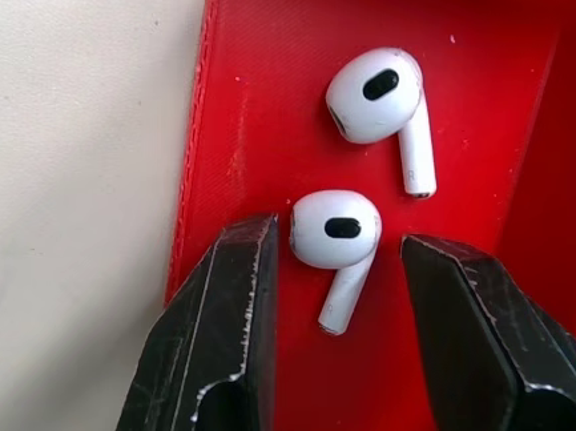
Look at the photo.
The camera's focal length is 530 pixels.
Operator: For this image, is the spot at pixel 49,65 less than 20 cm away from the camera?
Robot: Yes.
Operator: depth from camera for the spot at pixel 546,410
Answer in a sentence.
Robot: The spot at pixel 546,410 sits 6 cm from the camera.
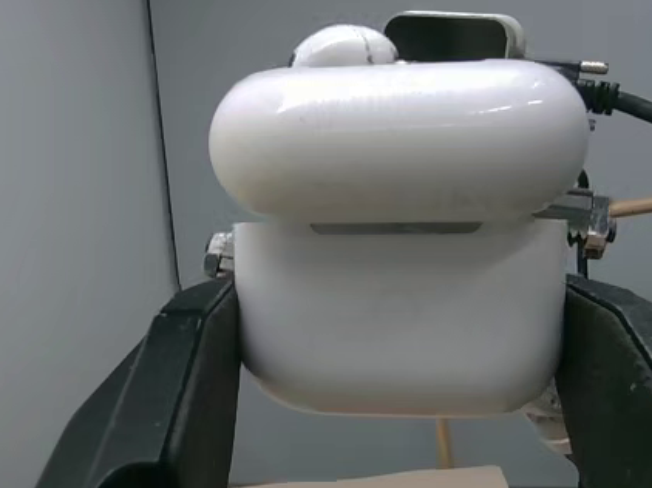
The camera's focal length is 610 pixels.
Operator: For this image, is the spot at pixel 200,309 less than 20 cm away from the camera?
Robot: Yes.
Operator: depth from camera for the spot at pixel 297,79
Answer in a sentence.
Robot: The spot at pixel 297,79 sits 8 cm from the camera.
